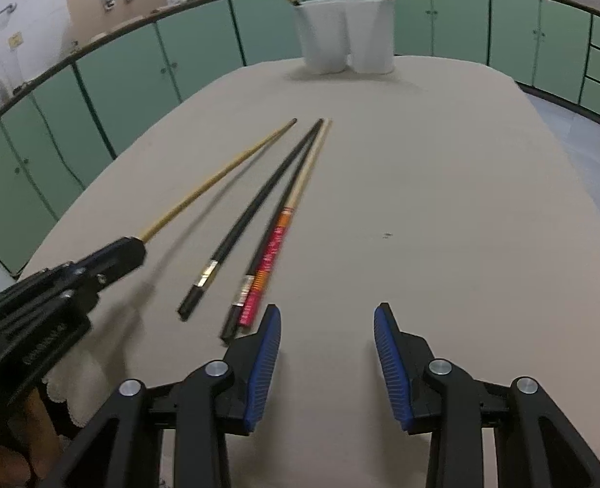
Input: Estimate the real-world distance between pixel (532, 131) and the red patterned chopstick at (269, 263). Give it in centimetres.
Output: The distance is about 29.9 cm.
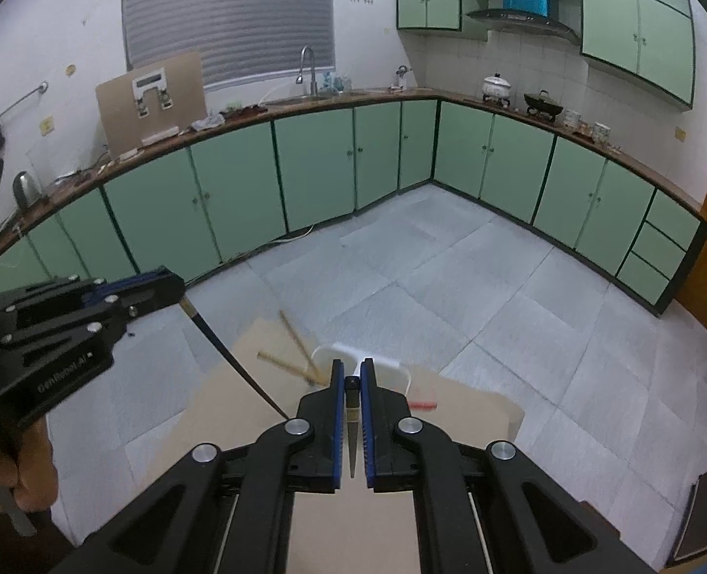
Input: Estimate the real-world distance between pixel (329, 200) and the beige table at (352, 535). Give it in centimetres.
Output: The distance is about 172.9 cm.
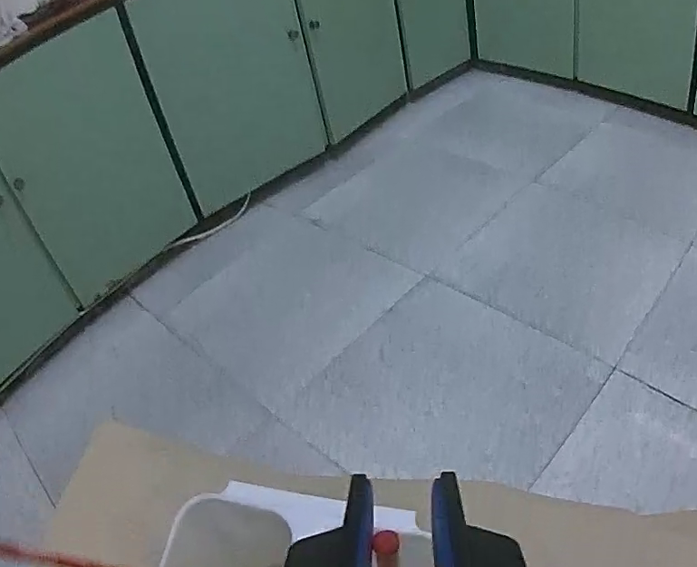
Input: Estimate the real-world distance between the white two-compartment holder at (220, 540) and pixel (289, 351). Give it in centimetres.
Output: The distance is about 94.7 cm.
